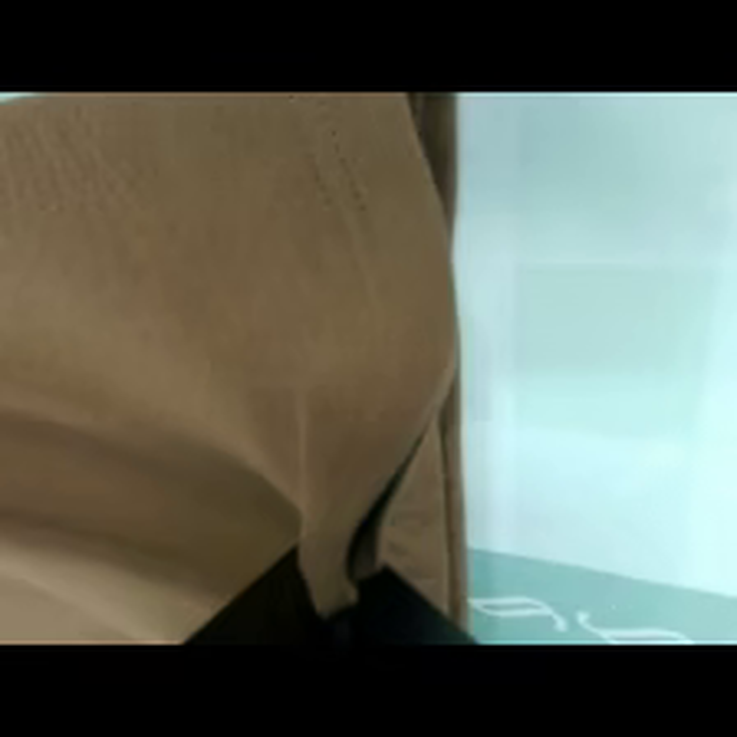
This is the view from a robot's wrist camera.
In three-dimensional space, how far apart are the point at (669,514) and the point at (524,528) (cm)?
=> 3.9 cm
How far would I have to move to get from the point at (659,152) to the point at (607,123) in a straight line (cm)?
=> 1.2 cm
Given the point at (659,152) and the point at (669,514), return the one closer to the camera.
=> the point at (659,152)
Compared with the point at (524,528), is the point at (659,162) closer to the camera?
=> yes
